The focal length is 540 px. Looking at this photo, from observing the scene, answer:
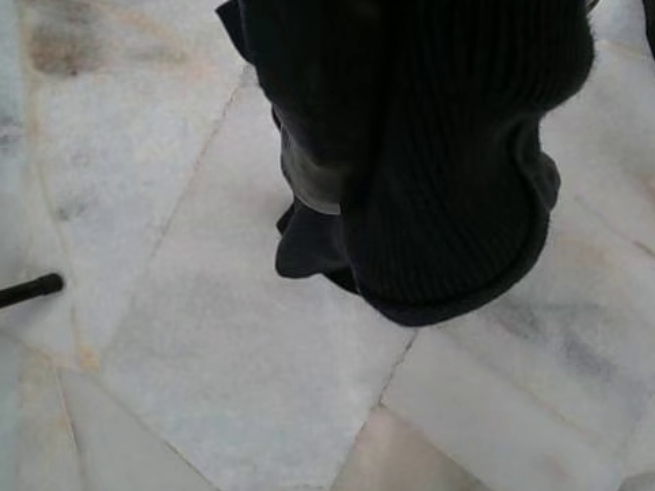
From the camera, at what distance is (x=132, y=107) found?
640 mm

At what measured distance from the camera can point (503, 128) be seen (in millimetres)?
84

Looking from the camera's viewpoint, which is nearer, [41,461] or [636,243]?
[636,243]

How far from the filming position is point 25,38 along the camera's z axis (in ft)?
2.119

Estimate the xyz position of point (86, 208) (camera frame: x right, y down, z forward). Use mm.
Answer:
(-283, -45, 658)

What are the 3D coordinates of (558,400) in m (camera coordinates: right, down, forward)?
(0.271, 0.181, 0.622)

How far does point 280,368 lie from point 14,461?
365 millimetres

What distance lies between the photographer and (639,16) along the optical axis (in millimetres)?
568

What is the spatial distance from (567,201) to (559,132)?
78mm

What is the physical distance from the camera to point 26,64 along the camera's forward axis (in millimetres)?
649

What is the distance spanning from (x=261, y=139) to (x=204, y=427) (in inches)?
13.93

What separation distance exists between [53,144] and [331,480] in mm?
517

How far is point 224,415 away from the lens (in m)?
0.667

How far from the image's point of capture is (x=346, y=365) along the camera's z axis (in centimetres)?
64.2

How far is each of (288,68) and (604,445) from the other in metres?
0.683

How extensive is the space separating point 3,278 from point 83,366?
143 millimetres

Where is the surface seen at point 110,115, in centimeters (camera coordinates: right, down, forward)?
(-25.0, -15.1, 64.4)

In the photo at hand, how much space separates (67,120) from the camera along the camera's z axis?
2.132ft

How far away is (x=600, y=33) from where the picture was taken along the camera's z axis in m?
0.575
